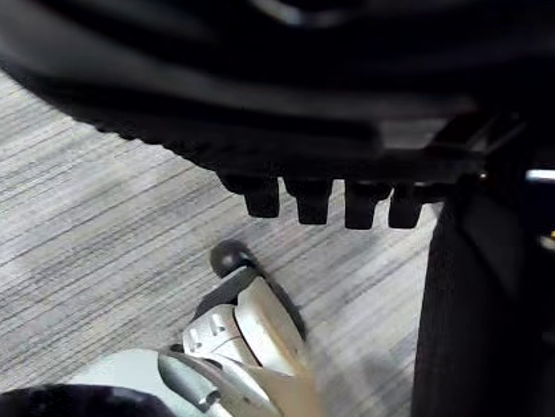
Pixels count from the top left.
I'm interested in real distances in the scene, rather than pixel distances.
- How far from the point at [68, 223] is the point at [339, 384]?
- approx 46.7 cm
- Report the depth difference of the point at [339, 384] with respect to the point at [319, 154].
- The point at [339, 384] is farther by 55.4 cm.
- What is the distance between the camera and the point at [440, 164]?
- Close to 6.0 cm.
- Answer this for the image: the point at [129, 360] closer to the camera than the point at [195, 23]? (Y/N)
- N
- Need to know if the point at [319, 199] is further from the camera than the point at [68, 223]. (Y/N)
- N
